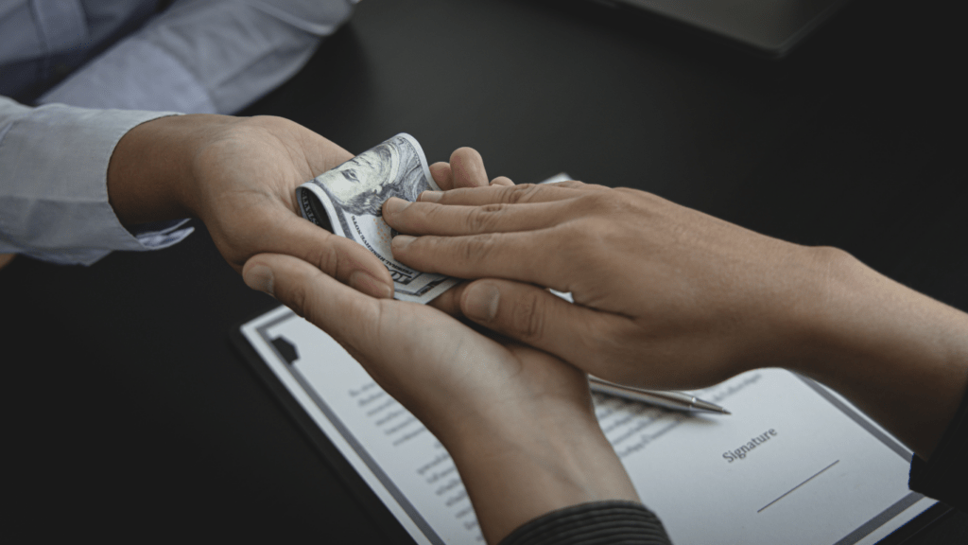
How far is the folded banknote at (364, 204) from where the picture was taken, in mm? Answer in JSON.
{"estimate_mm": 334}

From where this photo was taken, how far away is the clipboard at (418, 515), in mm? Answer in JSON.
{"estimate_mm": 296}

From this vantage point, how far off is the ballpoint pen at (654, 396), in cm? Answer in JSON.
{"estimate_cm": 32.6}

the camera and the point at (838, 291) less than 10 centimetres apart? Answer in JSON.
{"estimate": false}

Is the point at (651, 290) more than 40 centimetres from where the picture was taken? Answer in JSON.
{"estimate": false}

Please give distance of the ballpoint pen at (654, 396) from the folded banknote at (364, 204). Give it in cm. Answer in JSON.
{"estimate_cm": 15.9}

